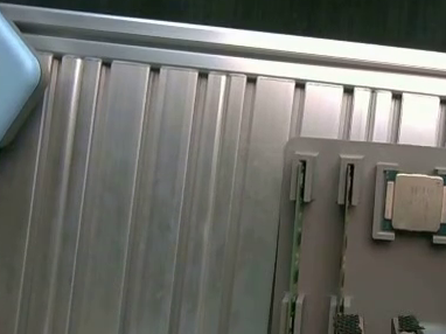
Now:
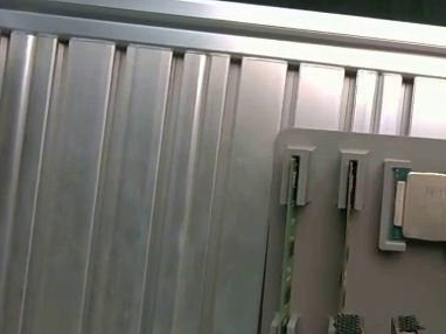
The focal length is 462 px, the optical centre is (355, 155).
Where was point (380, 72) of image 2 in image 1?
[373, 90]
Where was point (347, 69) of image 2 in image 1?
[345, 87]
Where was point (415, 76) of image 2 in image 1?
[402, 92]
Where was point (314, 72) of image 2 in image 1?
[318, 90]
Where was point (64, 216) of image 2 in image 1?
[107, 211]
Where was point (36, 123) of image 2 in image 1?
[83, 132]
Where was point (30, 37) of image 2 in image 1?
[79, 61]
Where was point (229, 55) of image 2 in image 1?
[246, 75]
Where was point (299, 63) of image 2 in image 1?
[305, 82]
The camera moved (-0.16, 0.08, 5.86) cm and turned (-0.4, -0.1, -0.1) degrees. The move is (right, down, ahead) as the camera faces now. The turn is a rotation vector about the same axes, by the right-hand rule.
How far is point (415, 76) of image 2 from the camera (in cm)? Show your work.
Match in image 1: (402, 92)
Lens distortion: small
Without the rotation = (402, 92) rotated by (0.4, 0.1, 0.1) degrees = (403, 89)
Parallax in y = 89 − 76 = 13 px
Pixels from centre = 89 − 155 = -66 px
Depth = (focal length × move down − pixels from centre × move ahead) ÷ parallax = (462 × 0.08 − (-66) × 5.86) ÷ 13 = (36.96 − (-386.76)) ÷ 13 = 423.72 ÷ 13 = 32.6 cm
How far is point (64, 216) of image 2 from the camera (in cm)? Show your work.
Match in image 1: (107, 211)
Lens distortion: small
Without the rotation = (107, 211) rotated by (0.4, 0.1, 0.1) degrees = (108, 207)
Parallax in x = 108 − 64 = 44 px
Pixels from centre = 108 − 355 = -247 px
Depth = (focal length × move right − pixels from centre × move ahead) ÷ parallax = (462 × (-0.16) − (-247) × 5.86) ÷ 44 = (-73.92 − (-1447.42)) ÷ 44 = 1373.5 ÷ 44 = 31.2 cm
